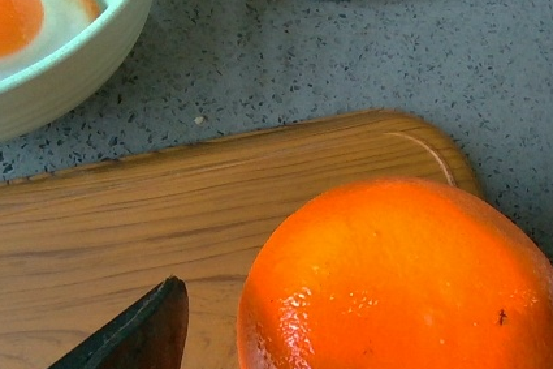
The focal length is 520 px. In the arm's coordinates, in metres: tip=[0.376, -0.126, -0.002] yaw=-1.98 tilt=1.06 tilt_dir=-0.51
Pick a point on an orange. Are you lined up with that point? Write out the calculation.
Orange: at (404, 329)
Where the gripper would land if it went straight down: (390, 296)
Error right in the image ≈ -0.001 m
Error up in the image ≈ -0.008 m
Image right, in the arm's axes = (cos(yaw), sin(yaw)) = (cos(-1.98), sin(-1.98)) = (-0.398, -0.917)
Image up, in the arm's axes = (-sin(yaw), cos(yaw)) = (0.917, -0.398)
Move = error right × image right + error up × image up = -0.001 × (-0.398, -0.917) + (-0.008) × (0.917, -0.398) = (-0.007, 0.004) m
New position = tip + move = (0.376, -0.126) + (-0.007, 0.004) = (0.369, -0.122) m
Length of the move = √((-0.007)² + 0.004²) = 0.008 m
Lined up (within 0.02 m)? 0.008 < 0.02, so yes
